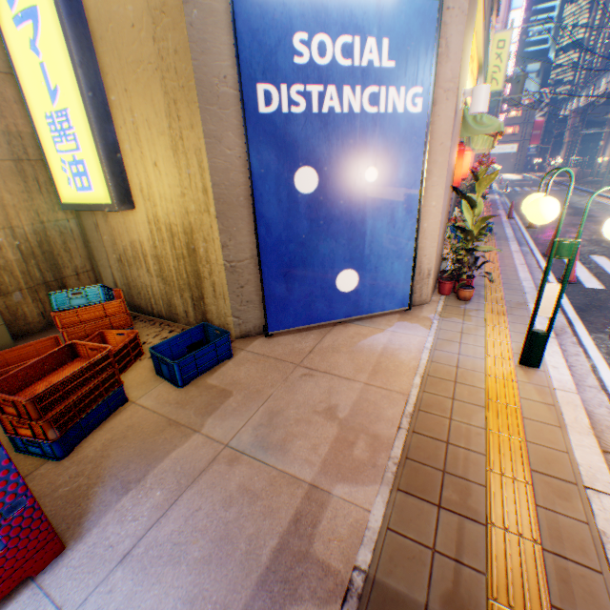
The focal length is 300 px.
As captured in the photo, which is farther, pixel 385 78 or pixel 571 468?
pixel 385 78

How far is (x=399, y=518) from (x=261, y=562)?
1.08 m

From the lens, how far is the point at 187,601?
6.49 feet

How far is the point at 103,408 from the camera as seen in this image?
3455 mm

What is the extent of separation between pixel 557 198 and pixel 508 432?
26.3 metres

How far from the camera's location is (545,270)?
3.56m

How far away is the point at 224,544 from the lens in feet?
7.45

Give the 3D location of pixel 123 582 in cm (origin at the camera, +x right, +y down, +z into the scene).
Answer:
(-124, 190, 209)

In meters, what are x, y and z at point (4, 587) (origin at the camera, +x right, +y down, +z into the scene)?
(-1.93, 1.81, 1.95)

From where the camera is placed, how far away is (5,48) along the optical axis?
4.54 metres

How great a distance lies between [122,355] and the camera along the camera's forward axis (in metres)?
4.29

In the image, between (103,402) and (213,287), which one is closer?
(103,402)

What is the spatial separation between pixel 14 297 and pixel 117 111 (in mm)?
3603

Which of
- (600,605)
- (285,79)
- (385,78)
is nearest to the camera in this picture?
(600,605)

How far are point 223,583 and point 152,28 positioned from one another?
18.2 ft

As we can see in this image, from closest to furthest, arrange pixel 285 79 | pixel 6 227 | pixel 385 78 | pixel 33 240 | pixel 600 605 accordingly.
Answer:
pixel 600 605 < pixel 285 79 < pixel 385 78 < pixel 6 227 < pixel 33 240

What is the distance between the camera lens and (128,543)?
231 cm

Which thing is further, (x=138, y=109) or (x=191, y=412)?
(x=138, y=109)

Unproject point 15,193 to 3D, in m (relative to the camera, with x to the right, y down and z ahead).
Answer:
(-4.78, -1.85, 5.04)

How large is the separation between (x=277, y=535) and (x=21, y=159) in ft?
21.9

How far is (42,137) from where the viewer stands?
4.95m

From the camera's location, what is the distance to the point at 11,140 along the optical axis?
4902 millimetres

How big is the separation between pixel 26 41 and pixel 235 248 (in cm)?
407
